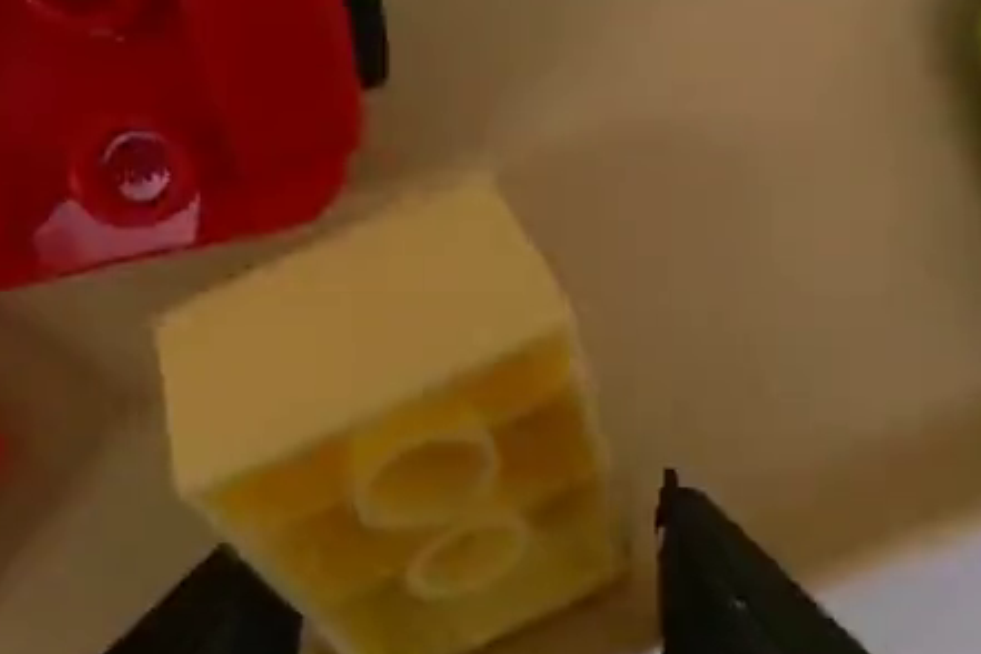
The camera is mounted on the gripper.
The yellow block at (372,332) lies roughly 3.7 cm from the fingertips.
